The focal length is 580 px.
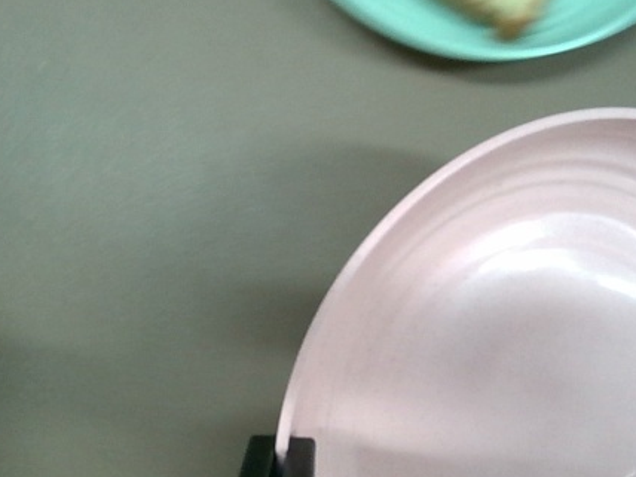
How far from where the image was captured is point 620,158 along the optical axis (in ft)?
0.514

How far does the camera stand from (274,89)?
0.261 m

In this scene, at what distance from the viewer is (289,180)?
0.261 meters

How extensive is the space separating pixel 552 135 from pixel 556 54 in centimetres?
14.0

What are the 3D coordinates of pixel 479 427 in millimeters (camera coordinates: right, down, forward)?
(52, 61, 182)

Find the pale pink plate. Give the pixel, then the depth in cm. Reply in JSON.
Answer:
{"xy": [566, 372], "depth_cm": 18.4}

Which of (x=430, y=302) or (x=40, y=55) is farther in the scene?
(x=40, y=55)

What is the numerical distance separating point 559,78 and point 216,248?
0.173 meters

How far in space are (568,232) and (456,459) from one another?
0.080 metres

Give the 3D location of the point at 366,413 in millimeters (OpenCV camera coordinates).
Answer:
(14, 52, 169)

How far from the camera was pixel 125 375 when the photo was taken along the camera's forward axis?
0.260 meters

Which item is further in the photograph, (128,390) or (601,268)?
(128,390)

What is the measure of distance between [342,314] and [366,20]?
5.74 inches

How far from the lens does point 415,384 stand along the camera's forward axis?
175 millimetres

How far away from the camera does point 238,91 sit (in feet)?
0.856

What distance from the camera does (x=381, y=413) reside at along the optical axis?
0.171m

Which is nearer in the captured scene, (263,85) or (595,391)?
(595,391)

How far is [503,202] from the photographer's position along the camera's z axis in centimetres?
16.2
